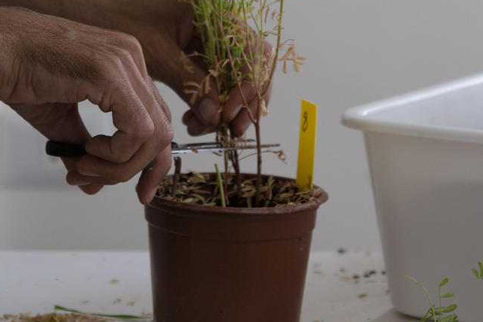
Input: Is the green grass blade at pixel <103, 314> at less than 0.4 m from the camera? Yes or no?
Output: no
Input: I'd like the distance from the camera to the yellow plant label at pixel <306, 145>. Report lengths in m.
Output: roughly 0.90 m
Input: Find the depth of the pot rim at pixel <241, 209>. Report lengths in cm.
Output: roughly 83 cm
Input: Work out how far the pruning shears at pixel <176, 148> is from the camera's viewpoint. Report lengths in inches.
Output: roughly 36 in
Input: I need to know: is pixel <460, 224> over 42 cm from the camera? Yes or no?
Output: yes
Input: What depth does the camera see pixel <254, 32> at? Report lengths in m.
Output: roughly 0.89 m
